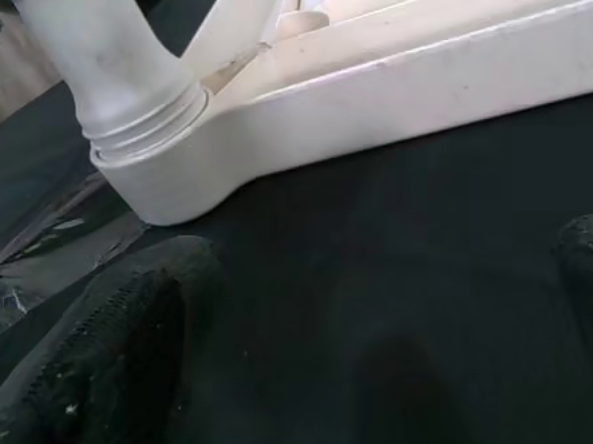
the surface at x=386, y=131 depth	0.21 meters
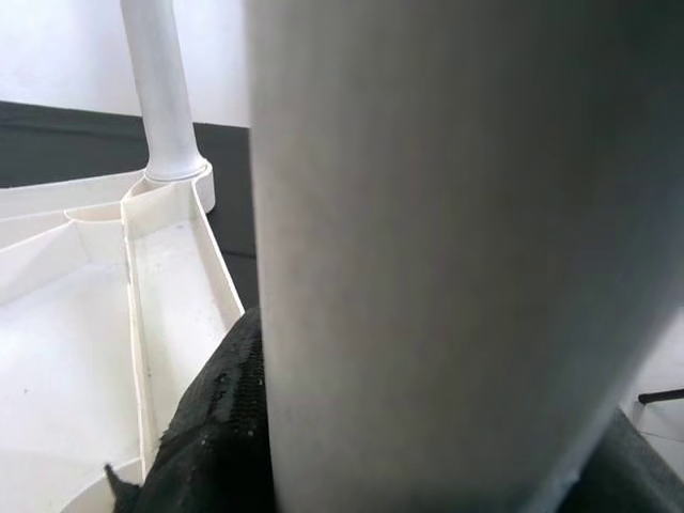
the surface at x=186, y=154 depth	0.35 meters
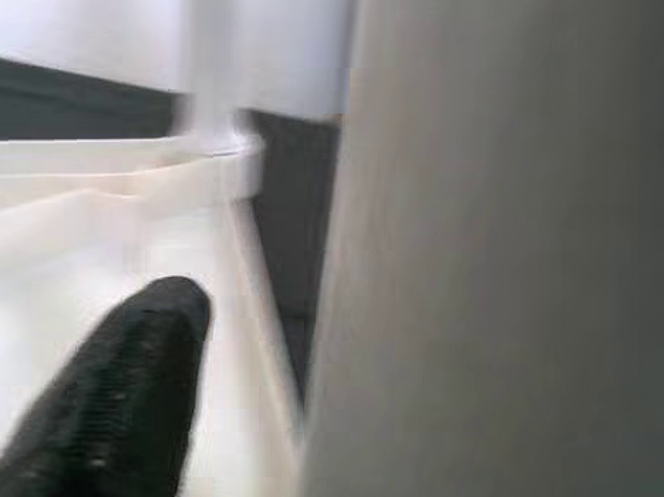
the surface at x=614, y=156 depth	0.09 meters
